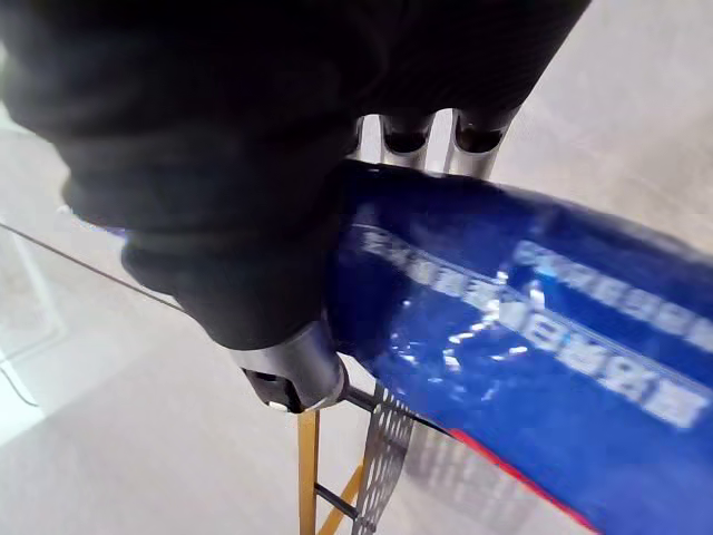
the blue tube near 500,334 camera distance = 7 cm
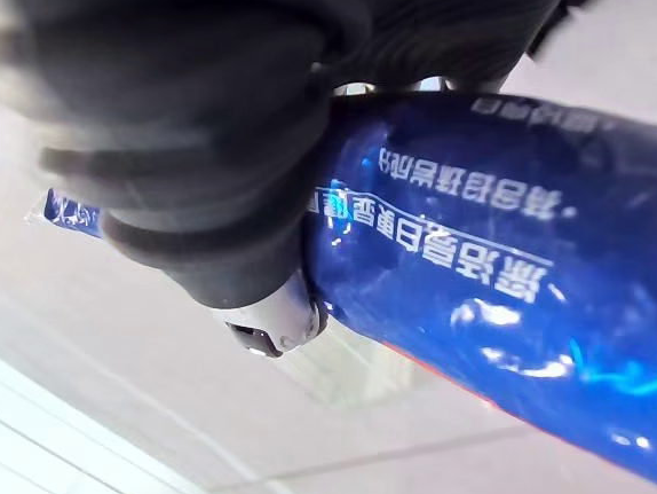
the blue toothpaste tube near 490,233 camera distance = 7 cm
